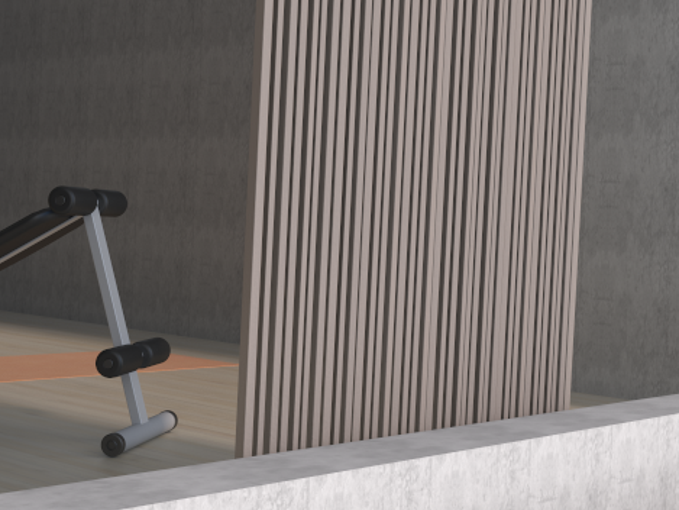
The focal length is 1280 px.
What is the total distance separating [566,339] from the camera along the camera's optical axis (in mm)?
3117

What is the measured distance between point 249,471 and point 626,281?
353 centimetres

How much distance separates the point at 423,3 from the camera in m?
2.62

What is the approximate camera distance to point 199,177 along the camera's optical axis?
7172 millimetres

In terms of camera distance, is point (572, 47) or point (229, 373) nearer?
point (572, 47)

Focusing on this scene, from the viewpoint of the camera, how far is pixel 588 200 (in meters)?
5.52

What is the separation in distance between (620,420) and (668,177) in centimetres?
254

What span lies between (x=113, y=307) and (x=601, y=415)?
151 centimetres

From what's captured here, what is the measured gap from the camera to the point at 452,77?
272cm

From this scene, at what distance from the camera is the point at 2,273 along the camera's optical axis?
27.6ft

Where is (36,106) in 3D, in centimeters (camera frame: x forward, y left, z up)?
(819, 192, 94)

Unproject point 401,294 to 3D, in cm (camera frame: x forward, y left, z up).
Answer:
(261, -13, -8)

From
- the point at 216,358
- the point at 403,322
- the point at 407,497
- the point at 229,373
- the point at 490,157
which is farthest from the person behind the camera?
the point at 216,358

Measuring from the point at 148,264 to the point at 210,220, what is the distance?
0.58 meters

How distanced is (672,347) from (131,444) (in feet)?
8.34

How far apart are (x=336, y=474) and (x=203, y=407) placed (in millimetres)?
2463

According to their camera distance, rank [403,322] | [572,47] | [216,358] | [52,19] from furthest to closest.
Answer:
[52,19] > [216,358] > [572,47] > [403,322]

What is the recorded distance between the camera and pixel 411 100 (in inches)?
102

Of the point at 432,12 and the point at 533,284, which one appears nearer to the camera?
the point at 432,12

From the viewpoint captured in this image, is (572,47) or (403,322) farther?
(572,47)

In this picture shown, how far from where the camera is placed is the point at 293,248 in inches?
93.1

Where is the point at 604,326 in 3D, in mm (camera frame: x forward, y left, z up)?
(5462, -1130, -306)

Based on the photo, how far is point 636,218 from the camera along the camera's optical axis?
5.37m
